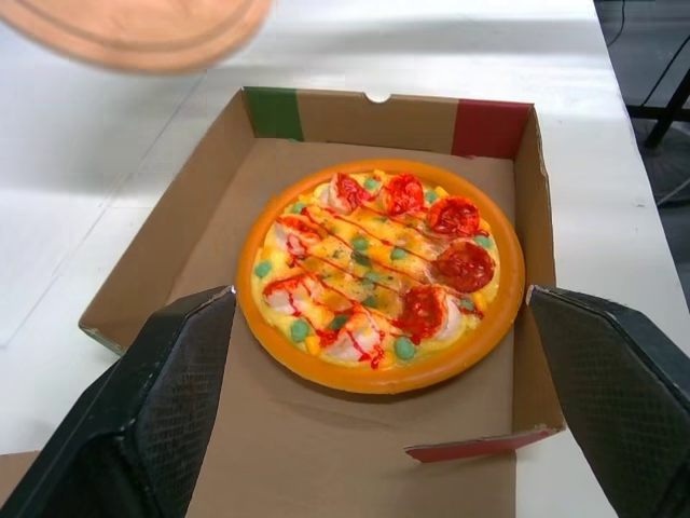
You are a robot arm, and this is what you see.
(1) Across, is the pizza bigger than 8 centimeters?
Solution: yes
